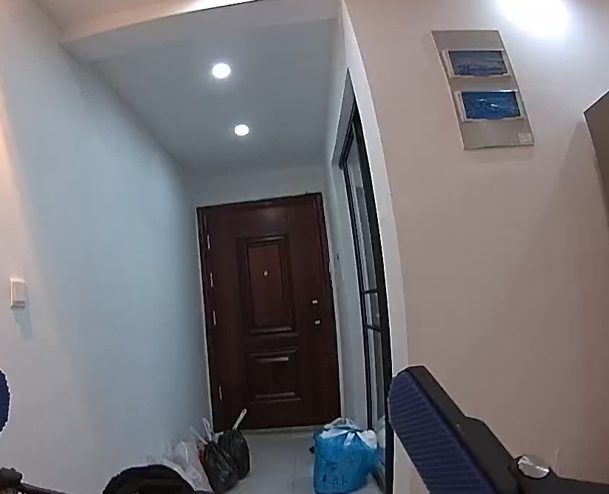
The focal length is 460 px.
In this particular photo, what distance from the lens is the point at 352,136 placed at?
270.9 centimetres

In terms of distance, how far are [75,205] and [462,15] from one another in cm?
184.0

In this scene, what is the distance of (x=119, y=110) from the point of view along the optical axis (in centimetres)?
238.9

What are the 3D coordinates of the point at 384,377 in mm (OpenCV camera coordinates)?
(469, 722, 2457)

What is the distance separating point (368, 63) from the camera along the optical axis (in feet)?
5.328

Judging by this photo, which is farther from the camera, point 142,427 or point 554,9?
point 142,427

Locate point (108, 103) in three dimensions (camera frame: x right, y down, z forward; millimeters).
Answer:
(-1045, -795, 2225)

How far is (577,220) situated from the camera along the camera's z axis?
60.66 inches

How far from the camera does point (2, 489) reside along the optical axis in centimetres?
61.9

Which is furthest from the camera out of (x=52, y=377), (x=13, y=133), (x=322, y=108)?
(x=322, y=108)

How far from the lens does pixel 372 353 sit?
2885mm

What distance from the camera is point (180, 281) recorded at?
11.133 ft

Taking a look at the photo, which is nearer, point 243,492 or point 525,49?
point 525,49

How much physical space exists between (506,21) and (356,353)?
8.153 feet

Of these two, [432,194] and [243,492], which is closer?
[432,194]

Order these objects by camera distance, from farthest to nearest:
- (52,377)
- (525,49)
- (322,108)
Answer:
(322,108) → (525,49) → (52,377)

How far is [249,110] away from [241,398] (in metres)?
2.562

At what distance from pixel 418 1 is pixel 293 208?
2.726m

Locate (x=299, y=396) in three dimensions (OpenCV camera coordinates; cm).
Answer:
(-0.7, 136.1, 402.5)

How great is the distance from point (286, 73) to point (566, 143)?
1589mm

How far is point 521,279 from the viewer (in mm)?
1513

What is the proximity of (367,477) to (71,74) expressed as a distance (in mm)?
2853

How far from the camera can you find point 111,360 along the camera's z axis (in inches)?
77.04
